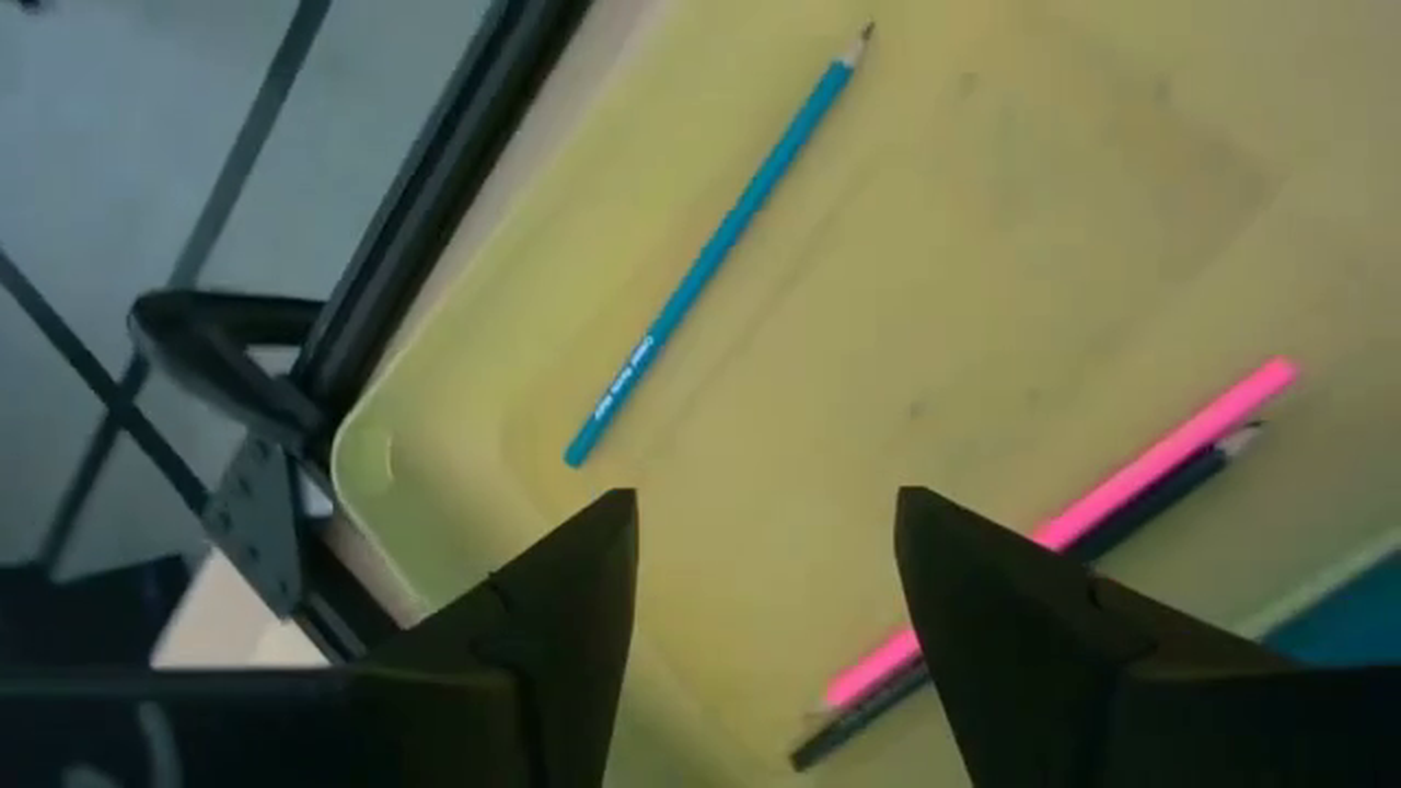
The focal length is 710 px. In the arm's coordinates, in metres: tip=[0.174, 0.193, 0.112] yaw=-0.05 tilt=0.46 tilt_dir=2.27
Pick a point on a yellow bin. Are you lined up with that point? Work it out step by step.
Yellow bin: pixel (1029, 244)
Spot straight below the gripper: (863, 452)
Gap right in the picture ≈ 0.049 m
Gap up in the picture ≈ 0.064 m
Picture right, in the arm's axes = (cos(yaw), sin(yaw)) = (cos(-0.05), sin(-0.05)) = (0.999, -0.050)
Picture up, in the arm's axes = (-sin(yaw), cos(yaw)) = (0.050, 0.999)
Move = gap right * picture right + gap up * picture up = 0.049 * (0.999, -0.050) + 0.064 * (0.050, 0.999) = (0.052, 0.061) m
Target = tip + move = (0.174, 0.193) + (0.052, 0.061) = (0.226, 0.254) m
Distance to move = sqrt(0.052^2 + 0.061^2) = 0.080 m
Lined up (within 0.02 m)? 0.080 >= 0.02, so no
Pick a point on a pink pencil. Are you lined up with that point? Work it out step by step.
Pink pencil: pixel (1161, 469)
Spot straight below the gripper: (863, 452)
Gap right in the picture ≈ 0.083 m
Gap up in the picture ≈ -0.002 m
Picture right, in the arm's axes = (cos(yaw), sin(yaw)) = (cos(-0.05), sin(-0.05)) = (0.999, -0.050)
Picture up, in the arm's axes = (-sin(yaw), cos(yaw)) = (0.050, 0.999)
Move = gap right * picture right + gap up * picture up = 0.083 * (0.999, -0.050) + (-0.002) * (0.050, 0.999) = (0.083, -0.006) m
Target = tip + move = (0.174, 0.193) + (0.083, -0.006) = (0.257, 0.187) m
Distance to move = sqrt(0.083^2 + (-0.006)^2) = 0.083 m
Lined up (within 0.02 m)? 0.083 >= 0.02, so no
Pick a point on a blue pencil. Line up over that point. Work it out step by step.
Blue pencil: pixel (712, 244)
Spot straight below the gripper: (863, 452)
Gap right in the picture ≈ -0.049 m
Gap up in the picture ≈ 0.070 m
Picture right, in the arm's axes = (cos(yaw), sin(yaw)) = (cos(-0.05), sin(-0.05)) = (0.999, -0.050)
Picture up, in the arm's axes = (-sin(yaw), cos(yaw)) = (0.050, 0.999)
Move = gap right * picture right + gap up * picture up = -0.049 * (0.999, -0.050) + 0.070 * (0.050, 0.999) = (-0.045, 0.072) m
Target = tip + move = (0.174, 0.193) + (-0.045, 0.072) = (0.129, 0.265) m
Distance to move = sqrt((-0.045)^2 + 0.072^2) = 0.085 m
Already lined up (within 0.02 m)? 0.085 >= 0.02, so no
